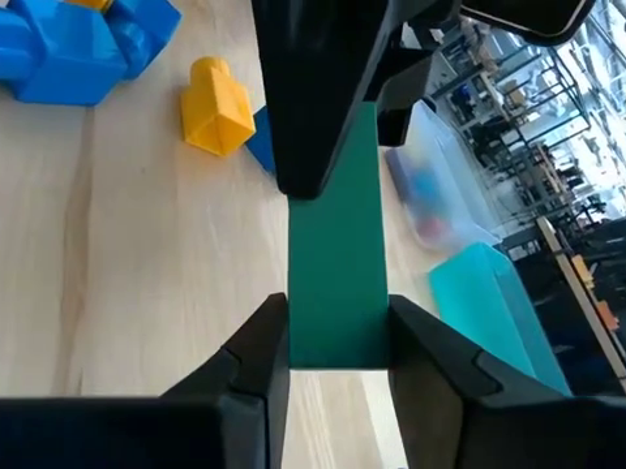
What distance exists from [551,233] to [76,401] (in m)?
2.815

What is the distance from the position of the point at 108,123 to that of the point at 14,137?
1.95 inches

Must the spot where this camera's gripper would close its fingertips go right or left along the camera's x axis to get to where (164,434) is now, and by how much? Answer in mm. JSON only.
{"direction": "left", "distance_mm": 19}

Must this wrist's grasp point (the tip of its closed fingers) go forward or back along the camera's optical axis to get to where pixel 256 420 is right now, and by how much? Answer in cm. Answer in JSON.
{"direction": "back", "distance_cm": 5.4}

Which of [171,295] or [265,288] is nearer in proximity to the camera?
[171,295]

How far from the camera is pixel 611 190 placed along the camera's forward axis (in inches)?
162.20

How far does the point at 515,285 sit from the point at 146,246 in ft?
1.506

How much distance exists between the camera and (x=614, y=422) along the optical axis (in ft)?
0.123

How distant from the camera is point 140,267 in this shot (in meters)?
0.188

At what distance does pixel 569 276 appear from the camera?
2387 mm

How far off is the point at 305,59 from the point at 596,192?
4.933m

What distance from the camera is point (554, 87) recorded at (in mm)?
4483

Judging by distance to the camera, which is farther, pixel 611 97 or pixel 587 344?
pixel 611 97

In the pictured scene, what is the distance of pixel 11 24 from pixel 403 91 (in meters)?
0.151

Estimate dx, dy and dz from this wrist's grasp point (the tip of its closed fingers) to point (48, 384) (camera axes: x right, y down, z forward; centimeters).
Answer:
(-9.5, 3.1, 2.8)

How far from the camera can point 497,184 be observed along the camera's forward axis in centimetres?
480.3

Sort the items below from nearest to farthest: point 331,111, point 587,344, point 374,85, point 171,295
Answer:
point 331,111 → point 374,85 → point 171,295 → point 587,344

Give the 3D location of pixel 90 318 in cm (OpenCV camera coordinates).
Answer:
(-8.5, 3.2, 15.9)

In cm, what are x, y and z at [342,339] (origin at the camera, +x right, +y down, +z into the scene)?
(0.7, 2.4, 9.6)

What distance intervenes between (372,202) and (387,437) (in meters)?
0.225

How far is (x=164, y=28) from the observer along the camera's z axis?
23.0 centimetres

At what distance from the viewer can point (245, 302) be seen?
23.2 centimetres

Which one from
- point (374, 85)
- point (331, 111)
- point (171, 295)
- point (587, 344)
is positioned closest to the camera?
point (331, 111)

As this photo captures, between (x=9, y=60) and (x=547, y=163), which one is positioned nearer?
(x=9, y=60)

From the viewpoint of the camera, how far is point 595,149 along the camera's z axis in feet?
14.040

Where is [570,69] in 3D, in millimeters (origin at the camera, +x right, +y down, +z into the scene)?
(2671, -1715, 4494)

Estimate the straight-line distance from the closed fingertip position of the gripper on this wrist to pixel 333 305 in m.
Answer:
0.010
